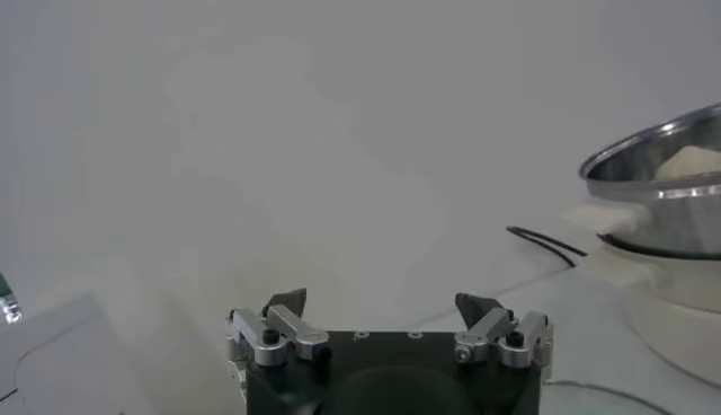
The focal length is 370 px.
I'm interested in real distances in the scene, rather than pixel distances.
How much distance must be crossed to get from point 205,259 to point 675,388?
25.52 inches

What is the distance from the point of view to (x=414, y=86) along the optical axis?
0.609 meters

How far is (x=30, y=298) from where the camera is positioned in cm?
60.1

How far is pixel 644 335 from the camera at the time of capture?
417mm

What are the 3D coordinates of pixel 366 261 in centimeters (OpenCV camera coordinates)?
(1.1, 8.4, 65.9)

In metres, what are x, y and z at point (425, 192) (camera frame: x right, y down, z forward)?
(0.111, -0.037, 0.642)

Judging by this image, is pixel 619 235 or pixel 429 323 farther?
pixel 429 323

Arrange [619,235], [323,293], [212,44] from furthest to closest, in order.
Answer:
[323,293]
[212,44]
[619,235]

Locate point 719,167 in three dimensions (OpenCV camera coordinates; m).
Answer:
(0.391, -0.050, 0.402)

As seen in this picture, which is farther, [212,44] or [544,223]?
[544,223]

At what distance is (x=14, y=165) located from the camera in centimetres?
58.3

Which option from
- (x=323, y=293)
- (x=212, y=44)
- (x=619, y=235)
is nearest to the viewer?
(x=619, y=235)

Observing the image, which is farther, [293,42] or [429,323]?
[429,323]

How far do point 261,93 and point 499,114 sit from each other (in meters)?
0.394

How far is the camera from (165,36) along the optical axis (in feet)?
1.881

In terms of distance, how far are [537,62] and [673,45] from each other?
220mm

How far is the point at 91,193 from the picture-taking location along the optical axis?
1.965ft

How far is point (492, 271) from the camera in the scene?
0.675 metres

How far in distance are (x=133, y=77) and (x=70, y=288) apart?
1.197 ft

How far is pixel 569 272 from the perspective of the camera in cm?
70.4

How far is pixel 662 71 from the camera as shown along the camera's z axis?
1.996 ft

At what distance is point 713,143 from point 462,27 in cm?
37.2

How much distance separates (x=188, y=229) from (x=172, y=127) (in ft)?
0.548
